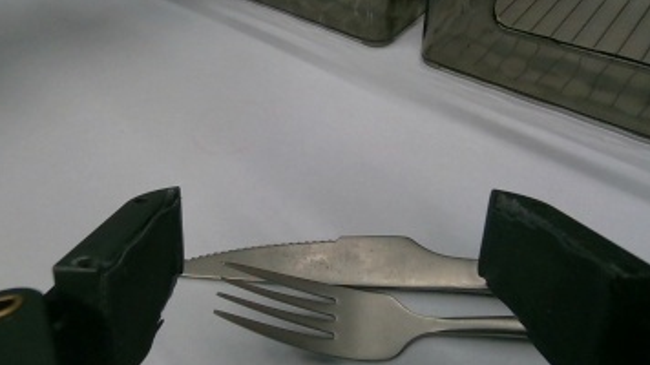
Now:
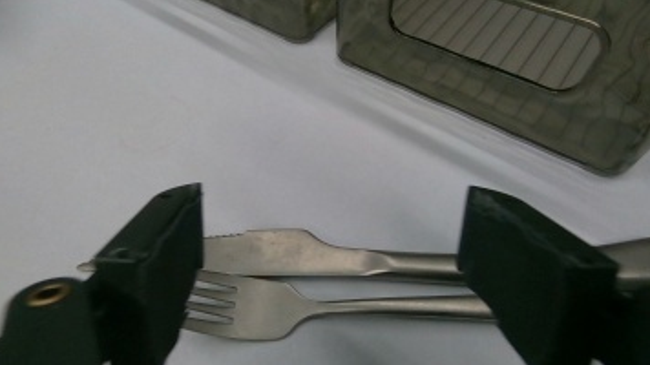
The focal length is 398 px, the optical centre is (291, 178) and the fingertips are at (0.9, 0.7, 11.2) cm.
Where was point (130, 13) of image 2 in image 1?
[200, 22]
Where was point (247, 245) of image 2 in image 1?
[342, 252]
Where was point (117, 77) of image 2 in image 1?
[189, 82]
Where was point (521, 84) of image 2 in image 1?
[649, 74]
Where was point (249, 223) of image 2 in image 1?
[342, 229]
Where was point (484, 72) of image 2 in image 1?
[602, 62]
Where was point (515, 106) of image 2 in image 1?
[641, 102]
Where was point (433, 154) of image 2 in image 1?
[543, 157]
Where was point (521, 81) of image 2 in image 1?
[649, 68]
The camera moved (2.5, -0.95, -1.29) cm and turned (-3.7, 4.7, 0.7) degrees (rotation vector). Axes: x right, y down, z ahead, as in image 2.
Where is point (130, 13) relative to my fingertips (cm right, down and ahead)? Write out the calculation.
In image 1: (200, 22)
Lens distortion: small
With the camera's turn undone = (200, 22) rotated by (3.7, -4.7, -0.7) degrees = (160, -11)
Shift in x = 160 - 130 = 30 px
Pixels from centre = 160 - 291 = -131 px
Depth = (focal length * move right - pixels from centre * move ahead) / shift = (398 * 2.5 - (-131) * (-1.29)) / 30 = (995 - 168.99) / 30 = 826.01 / 30 = 27.5 cm
Right of the camera = (x - centre x) * depth / focal length = (130 - 291) * 27.5 / 398 = -11.1 cm
Down from the camera = (y - centre y) * depth / focal length = (13 - 178) * 27.5 / 398 = -11.4 cm
From the fingertips = (right, down, depth) - fingertips = (-11.1, -11.4, 27.5) - (0.9, 0.7, 11.2) = (-12.0, -12.1, 16.3) cm
Would the fingertips close on that exact spot? no
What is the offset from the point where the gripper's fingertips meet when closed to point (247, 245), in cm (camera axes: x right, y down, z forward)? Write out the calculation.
In image 1: (342, 252)
Lens distortion: small
With the camera's turn undone = (342, 252) rotated by (3.7, -4.7, -0.7) degrees = (309, 225)
Shift in x = 309 - 247 = 62 px
Pixels from centre = 309 - 291 = 18 px
Depth = (focal length * move right - pixels from centre * move ahead) / shift = (398 * 2.5 - 18 * (-1.29)) / 62 = (995 - (-23.22)) / 62 = 1018.22 / 62 = 16.4 cm
Right of the camera = (x - centre x) * depth / focal length = (247 - 291) * 16.4 / 398 = -1.8 cm
Down from the camera = (y - centre y) * depth / focal length = (245 - 178) * 16.4 / 398 = 2.8 cm
From the fingertips = (right, down, depth) - fingertips = (-1.8, 2.8, 16.4) - (0.9, 0.7, 11.2) = (-2.7, 2.1, 5.2) cm
Would the fingertips close on that exact spot? no
